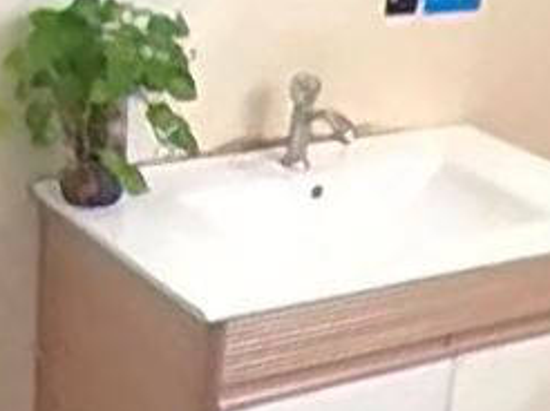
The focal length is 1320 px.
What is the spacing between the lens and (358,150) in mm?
1693

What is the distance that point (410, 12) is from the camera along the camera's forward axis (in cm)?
171.2

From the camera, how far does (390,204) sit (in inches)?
66.51

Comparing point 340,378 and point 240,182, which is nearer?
point 340,378

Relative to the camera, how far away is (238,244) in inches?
60.84

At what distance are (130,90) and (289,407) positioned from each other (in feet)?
1.267

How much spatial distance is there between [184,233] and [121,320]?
0.464ft

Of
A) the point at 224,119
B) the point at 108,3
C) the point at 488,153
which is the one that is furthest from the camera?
the point at 488,153

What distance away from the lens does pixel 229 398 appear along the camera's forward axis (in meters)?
1.376

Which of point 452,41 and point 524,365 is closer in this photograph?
point 524,365

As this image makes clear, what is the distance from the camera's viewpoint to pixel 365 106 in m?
1.713

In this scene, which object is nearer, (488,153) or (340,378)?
(340,378)

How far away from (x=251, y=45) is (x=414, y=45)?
0.922 feet

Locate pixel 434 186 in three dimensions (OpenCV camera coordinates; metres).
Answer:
(0.204, -0.024, 1.703)

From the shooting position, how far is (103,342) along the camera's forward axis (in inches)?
62.52

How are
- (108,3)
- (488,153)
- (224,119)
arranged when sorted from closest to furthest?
(108,3) → (224,119) → (488,153)

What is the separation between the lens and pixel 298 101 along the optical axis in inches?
65.05

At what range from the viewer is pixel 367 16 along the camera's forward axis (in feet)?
5.439

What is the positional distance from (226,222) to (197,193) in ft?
0.162

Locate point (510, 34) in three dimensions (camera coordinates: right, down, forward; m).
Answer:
(0.319, -0.232, 1.824)

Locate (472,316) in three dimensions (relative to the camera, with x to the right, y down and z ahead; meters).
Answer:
(0.227, 0.127, 1.526)

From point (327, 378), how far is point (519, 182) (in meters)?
0.436

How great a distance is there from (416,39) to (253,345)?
56.2 centimetres
